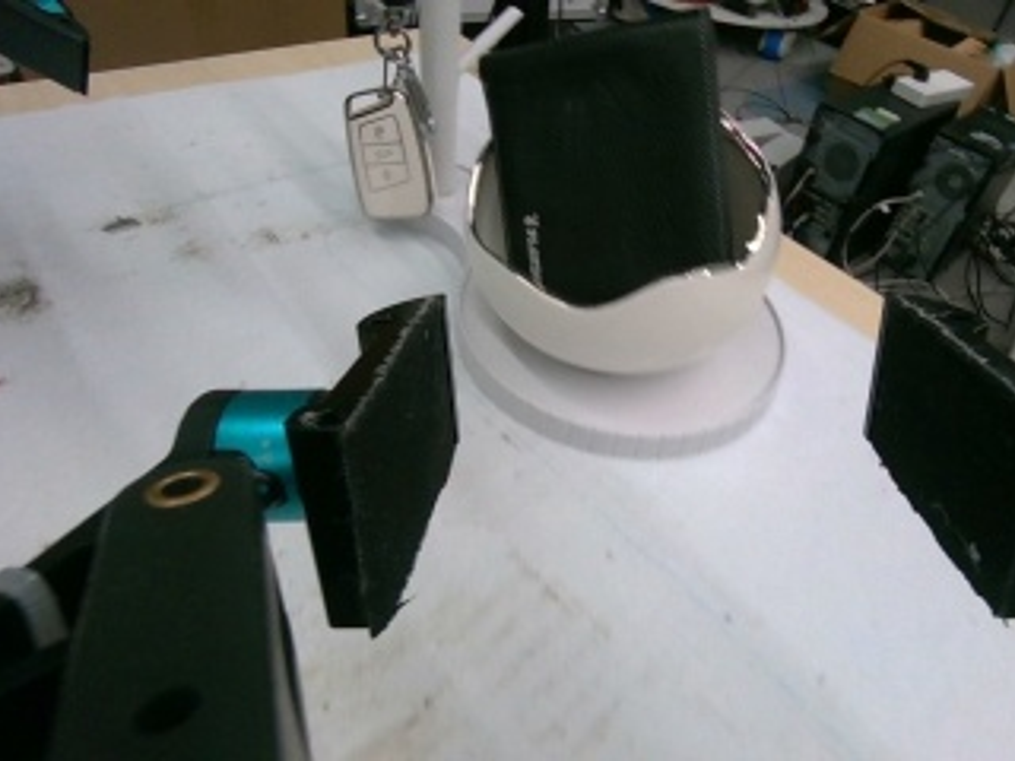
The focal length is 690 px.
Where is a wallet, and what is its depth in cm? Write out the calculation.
Pixel: (613, 150)
Endpoints: (499, 180), (721, 147)
Span in pixels = sqrt((721 - 499)**2 + (180 - 147)**2) = 224 px
Real span ~ 9.4 cm
Distance = focal length * real span / span in pixels = 690 * 9.4 / 224 = 29.0 cm
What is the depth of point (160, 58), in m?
1.59
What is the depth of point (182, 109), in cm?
44.4
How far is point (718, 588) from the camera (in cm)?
26.4
